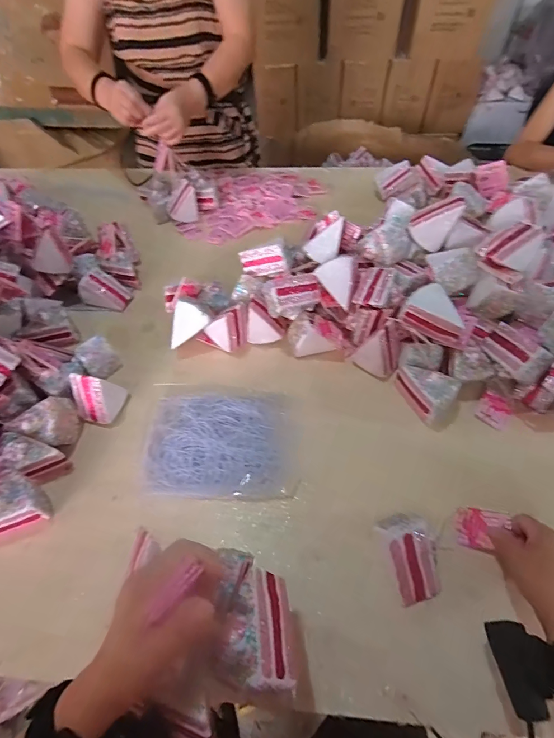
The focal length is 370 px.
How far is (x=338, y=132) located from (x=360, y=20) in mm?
841

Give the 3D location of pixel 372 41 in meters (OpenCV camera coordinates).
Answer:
(0.520, -1.775, 2.007)

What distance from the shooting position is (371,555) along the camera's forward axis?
47.1cm

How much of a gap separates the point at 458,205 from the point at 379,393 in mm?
330

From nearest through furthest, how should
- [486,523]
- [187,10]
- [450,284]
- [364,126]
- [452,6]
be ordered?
[486,523] → [450,284] → [187,10] → [364,126] → [452,6]

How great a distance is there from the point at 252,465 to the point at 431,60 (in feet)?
8.263

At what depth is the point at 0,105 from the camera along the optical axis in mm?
1866

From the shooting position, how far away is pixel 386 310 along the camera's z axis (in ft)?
1.984

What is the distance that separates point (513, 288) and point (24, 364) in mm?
732

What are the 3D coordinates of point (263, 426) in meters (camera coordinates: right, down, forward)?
(-0.020, 0.085, 0.550)

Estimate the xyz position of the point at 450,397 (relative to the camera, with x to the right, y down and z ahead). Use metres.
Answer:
(0.253, 0.041, 0.539)

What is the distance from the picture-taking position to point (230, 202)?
97.7 cm

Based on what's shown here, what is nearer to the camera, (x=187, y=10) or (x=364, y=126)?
(x=187, y=10)

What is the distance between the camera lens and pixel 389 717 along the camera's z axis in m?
0.373

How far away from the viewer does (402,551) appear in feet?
1.371

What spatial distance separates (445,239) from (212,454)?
20.54 inches

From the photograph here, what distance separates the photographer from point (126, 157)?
121.0cm

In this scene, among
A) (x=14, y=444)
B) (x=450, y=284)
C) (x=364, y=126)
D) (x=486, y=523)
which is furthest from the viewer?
(x=364, y=126)

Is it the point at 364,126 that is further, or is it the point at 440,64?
the point at 440,64

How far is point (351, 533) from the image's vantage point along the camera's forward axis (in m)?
0.487

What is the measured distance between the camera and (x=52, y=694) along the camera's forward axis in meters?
0.267

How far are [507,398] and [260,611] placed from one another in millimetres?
498
